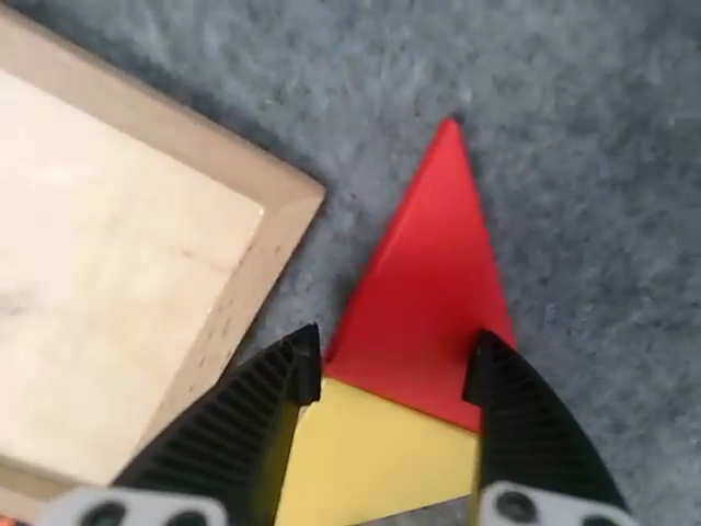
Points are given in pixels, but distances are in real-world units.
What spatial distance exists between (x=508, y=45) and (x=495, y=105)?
0.01 meters

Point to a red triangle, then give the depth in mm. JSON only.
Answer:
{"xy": [427, 285], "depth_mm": 118}

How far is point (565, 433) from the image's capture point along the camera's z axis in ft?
0.30

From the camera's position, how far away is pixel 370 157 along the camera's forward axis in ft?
0.36

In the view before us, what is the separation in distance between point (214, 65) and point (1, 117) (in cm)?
4.5

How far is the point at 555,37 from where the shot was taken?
0.10m

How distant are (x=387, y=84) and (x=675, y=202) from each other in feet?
0.24

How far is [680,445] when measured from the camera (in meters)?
0.14

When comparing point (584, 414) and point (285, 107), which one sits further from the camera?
point (584, 414)

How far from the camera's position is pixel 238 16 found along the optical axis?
9.9 cm

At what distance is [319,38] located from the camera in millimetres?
101

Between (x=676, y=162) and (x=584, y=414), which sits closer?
(x=676, y=162)

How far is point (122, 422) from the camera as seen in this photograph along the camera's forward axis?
0.13 meters

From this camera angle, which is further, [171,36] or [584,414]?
[584,414]

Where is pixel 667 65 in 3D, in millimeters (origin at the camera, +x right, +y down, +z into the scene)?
(66, -42, 106)

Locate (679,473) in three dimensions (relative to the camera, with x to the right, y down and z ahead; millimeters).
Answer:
(95, 63, 147)

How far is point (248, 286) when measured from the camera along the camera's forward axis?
0.366ft
